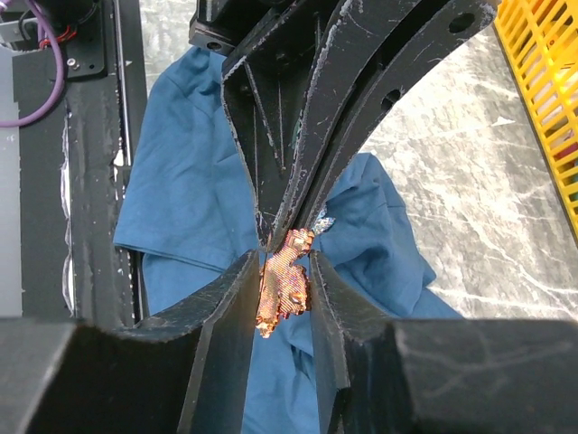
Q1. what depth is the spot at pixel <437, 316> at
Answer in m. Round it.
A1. 0.36

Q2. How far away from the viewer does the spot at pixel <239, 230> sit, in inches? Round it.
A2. 13

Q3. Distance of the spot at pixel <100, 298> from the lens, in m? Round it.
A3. 0.37

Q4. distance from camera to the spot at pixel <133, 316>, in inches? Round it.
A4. 15

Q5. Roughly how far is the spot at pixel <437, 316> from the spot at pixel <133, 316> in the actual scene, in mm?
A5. 315

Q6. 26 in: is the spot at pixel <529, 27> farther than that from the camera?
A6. no

